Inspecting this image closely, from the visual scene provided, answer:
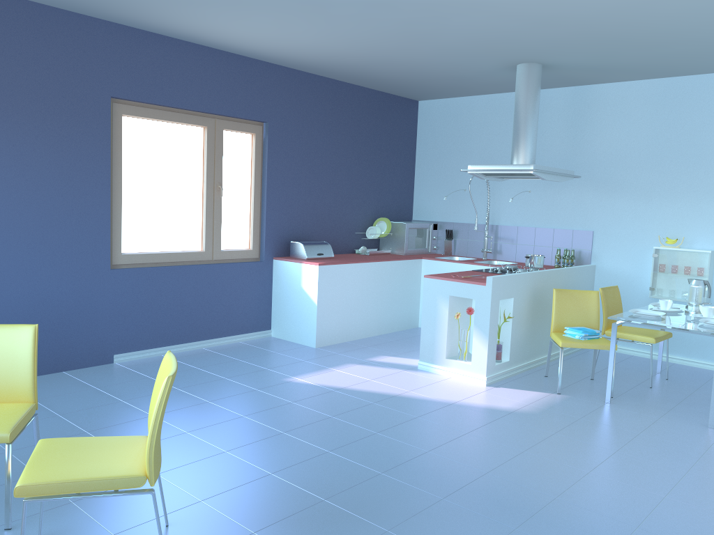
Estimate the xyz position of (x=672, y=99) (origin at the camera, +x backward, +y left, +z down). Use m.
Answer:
(-5.40, -2.76, -1.47)

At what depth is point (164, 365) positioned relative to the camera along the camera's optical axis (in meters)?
2.28

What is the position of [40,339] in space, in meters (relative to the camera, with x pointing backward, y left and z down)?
(-4.27, 2.18, 0.50)

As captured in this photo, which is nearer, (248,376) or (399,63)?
(248,376)

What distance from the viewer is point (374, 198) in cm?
677

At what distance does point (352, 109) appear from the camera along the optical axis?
6.36 meters

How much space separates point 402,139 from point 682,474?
4.79m

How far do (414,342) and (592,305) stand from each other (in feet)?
5.72

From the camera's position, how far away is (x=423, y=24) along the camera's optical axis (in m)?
4.16

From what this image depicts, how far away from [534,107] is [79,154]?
3557 millimetres

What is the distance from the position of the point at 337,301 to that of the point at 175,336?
1.44 metres

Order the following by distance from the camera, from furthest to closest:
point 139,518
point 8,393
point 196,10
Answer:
point 196,10, point 8,393, point 139,518

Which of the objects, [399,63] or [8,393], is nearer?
[8,393]

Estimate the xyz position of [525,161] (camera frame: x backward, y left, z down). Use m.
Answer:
(-5.18, -1.41, -0.88)

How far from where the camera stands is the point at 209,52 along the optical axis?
16.5 ft

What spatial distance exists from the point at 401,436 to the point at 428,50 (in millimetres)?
3001

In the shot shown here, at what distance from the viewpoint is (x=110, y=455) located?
7.07 feet

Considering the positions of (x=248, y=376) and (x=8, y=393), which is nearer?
(x=8, y=393)

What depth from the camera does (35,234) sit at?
418cm

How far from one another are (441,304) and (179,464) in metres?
2.41

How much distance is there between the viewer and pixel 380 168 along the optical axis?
6.79m

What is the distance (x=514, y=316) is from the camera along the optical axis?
4.76 metres

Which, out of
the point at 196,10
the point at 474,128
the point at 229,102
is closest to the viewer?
the point at 196,10
